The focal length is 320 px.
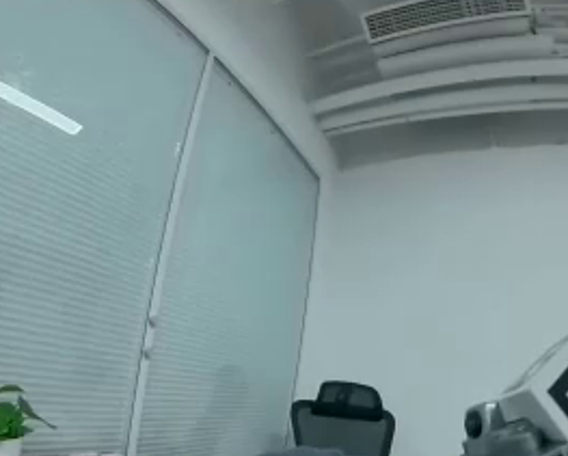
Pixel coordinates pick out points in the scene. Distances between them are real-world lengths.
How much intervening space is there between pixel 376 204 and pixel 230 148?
1091mm

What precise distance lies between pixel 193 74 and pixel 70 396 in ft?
4.28

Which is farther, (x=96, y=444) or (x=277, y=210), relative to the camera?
(x=277, y=210)

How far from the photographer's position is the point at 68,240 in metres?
0.80

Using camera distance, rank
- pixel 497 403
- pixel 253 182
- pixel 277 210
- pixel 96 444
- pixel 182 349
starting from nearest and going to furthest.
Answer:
pixel 497 403
pixel 96 444
pixel 182 349
pixel 253 182
pixel 277 210

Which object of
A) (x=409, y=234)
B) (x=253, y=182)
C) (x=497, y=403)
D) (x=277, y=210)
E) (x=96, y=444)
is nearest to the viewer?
(x=497, y=403)

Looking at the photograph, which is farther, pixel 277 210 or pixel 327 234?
pixel 327 234

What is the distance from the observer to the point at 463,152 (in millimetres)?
2205

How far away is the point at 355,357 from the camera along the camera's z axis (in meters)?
1.73

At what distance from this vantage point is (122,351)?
86.1 cm

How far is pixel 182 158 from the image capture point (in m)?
1.23

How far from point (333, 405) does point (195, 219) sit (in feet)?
3.46

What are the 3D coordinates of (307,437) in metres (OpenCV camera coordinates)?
(0.139, 0.947, 1.293)

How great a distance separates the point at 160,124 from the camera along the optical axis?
3.853ft

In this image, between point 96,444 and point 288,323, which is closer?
point 96,444

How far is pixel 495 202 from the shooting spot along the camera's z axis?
1.95 m

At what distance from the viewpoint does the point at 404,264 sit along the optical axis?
1.92m

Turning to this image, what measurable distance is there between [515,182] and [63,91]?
233.4cm

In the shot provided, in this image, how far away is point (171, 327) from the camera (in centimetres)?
104.7

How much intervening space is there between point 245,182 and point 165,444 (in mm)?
1182

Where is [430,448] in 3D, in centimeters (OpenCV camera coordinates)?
(81.1, 106.0, 136.7)

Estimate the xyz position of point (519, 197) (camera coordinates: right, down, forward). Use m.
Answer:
(1.435, -0.270, 1.919)

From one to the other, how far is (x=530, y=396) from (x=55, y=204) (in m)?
1.00
